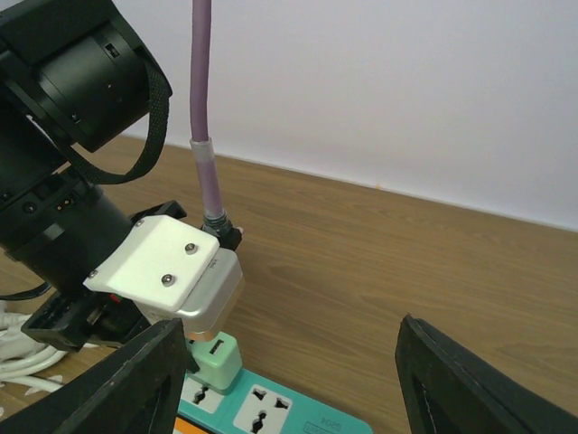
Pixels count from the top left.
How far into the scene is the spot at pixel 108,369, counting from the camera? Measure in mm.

64 millimetres

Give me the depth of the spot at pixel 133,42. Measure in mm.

183 millimetres

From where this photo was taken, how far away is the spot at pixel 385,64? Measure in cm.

47.8 centimetres

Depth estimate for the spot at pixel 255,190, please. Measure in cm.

55.3 centimetres

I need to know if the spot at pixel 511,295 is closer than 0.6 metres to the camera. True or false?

true

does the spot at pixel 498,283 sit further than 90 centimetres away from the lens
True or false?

false

